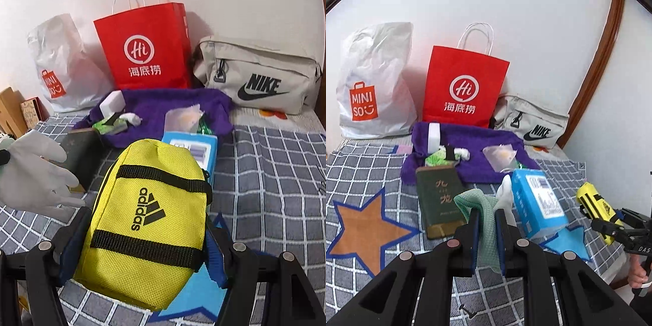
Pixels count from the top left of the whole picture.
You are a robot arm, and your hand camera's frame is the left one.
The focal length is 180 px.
Input: What distance separates the checked bedspread seen at (286, 192) from the camera? Tell me briefly.
Output: Close to 24.8 cm.
Input: From this vantage point, how far off is the yellow pouch seen at (147, 222)? Answer in a sentence.
Output: I'd estimate 9.2 cm.
Input: Could you work out the distance between the checked bedspread seen at (286, 192) and the yellow pouch seen at (147, 222)? Answer in a sentence.
Output: My estimate is 26.5 cm.
Input: Next, the distance between the spot at pixel (211, 310) and the spot at pixel (103, 20). Tell me briefly.
Output: Roughly 63.3 cm.
